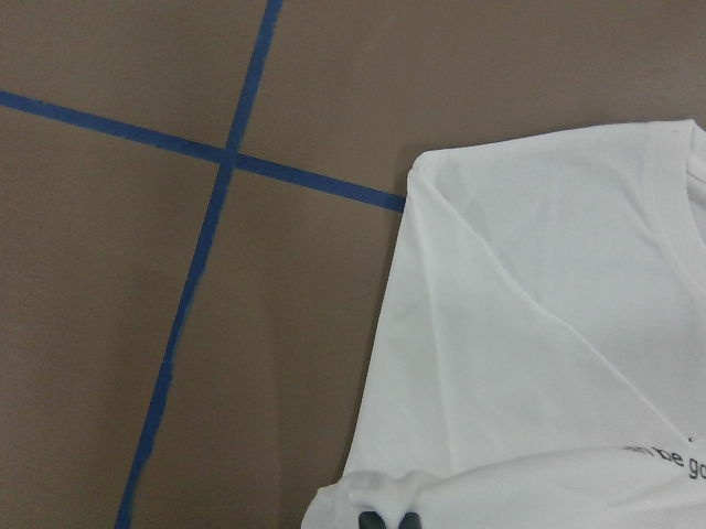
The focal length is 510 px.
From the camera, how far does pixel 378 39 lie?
1.100ft

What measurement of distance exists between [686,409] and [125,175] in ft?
1.261

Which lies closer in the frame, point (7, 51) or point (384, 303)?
point (384, 303)

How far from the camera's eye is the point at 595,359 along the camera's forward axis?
1.041 ft

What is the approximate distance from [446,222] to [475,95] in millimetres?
85

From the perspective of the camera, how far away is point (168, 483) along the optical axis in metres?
0.324

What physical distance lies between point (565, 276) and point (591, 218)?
1.58 inches

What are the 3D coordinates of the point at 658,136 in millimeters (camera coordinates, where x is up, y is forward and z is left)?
(83, 324, -193)

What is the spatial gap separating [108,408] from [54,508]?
7.2cm

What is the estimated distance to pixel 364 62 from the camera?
33.5 centimetres

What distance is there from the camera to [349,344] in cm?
32.6

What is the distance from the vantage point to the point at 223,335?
0.328m

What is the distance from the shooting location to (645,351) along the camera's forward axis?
1.040 feet

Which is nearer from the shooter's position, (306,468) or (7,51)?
(306,468)

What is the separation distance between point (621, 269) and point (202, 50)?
12.01 inches

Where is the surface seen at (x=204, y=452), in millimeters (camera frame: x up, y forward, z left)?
(-117, 326, 94)

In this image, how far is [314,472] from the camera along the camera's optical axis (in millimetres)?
322

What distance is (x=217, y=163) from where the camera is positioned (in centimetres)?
33.4

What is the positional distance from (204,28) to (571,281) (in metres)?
0.290

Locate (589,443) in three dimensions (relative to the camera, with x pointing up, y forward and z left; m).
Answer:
(-0.108, 0.314, -0.145)
